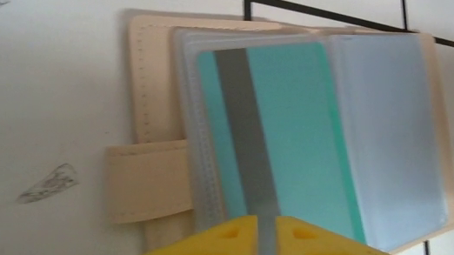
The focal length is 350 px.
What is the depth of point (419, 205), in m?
0.165
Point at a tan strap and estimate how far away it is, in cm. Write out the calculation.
Pixel: (148, 183)
Opposite edges: (106, 185), (187, 177)
Size in the image = sqrt((187 - 106)^2 + (185 - 177)^2) = 81 px
Real size: about 2.4 cm
Depth = focal length * real size / size in the image = 350 * 2.4 / 81 = 10.4 cm
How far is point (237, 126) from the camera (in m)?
0.118
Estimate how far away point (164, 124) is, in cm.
11.5
